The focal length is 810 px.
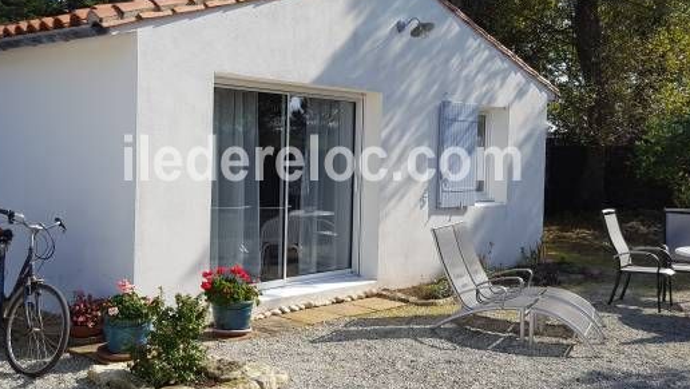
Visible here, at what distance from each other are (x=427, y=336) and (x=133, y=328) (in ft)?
9.25

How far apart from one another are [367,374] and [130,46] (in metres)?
3.40

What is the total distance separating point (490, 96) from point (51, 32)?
20.9 ft

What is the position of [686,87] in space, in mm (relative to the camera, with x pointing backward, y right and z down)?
(-18418, 7733, -2429)

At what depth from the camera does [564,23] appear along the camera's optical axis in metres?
19.0

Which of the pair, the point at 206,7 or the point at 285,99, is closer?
the point at 206,7

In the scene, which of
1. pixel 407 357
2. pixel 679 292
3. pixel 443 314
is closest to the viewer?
pixel 407 357

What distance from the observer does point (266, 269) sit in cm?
878

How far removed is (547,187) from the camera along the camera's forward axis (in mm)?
19729

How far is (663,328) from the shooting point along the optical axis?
8.43 metres

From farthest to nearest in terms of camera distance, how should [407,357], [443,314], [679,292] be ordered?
1. [679,292]
2. [443,314]
3. [407,357]

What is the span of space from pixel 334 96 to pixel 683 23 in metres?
11.7

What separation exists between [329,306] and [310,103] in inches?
89.8

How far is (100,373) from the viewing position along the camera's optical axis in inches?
228

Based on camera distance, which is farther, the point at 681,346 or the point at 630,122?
the point at 630,122

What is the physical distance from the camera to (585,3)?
58.7 ft

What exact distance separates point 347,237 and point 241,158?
6.62ft

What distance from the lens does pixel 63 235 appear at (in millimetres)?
7571

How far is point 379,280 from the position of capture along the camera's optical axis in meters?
9.65

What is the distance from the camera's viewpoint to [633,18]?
17.8 m

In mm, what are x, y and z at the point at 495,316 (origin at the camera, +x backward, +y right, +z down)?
(-8636, 1584, 1280)

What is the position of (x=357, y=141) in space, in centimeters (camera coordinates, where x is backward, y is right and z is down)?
(-968, 15, -64)

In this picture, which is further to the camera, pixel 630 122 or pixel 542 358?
pixel 630 122
